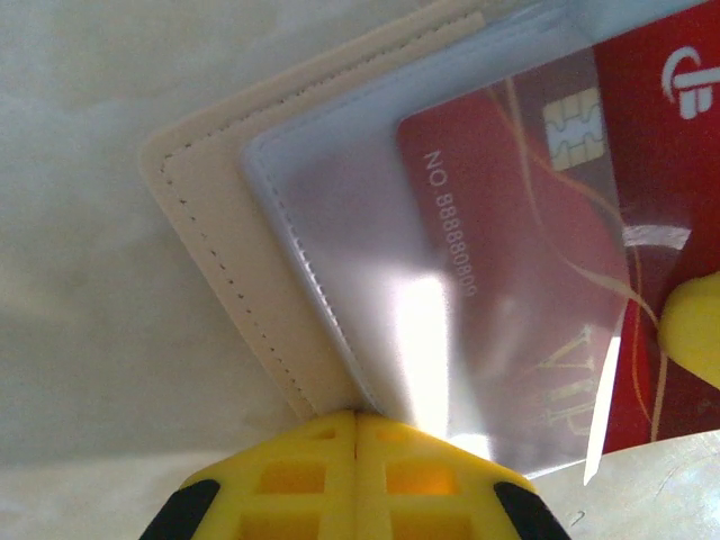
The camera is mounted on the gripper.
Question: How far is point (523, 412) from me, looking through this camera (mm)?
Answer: 95

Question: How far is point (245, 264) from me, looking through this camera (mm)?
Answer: 76

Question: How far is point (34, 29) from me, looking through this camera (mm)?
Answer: 60

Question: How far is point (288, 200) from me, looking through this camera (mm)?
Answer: 71

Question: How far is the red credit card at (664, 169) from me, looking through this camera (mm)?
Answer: 74

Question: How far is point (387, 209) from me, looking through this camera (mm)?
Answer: 73

